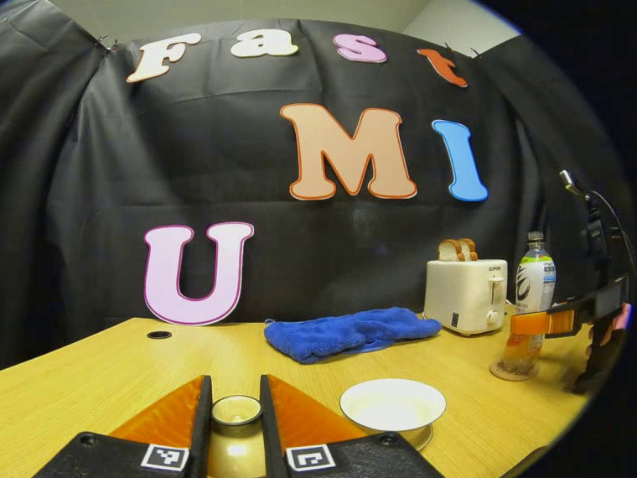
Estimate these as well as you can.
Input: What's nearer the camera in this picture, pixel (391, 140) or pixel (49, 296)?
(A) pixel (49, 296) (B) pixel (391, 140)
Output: (A) pixel (49, 296)
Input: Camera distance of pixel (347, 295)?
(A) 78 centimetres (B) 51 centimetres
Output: (A) 78 centimetres
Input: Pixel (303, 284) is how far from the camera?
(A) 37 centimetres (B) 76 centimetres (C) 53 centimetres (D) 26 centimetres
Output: (B) 76 centimetres
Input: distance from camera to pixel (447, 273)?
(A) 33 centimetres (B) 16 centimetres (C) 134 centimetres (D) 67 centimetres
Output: (D) 67 centimetres
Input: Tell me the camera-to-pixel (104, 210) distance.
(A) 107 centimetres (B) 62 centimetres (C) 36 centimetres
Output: (B) 62 centimetres
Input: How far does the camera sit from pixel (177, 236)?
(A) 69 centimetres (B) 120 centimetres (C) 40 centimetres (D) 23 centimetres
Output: (A) 69 centimetres
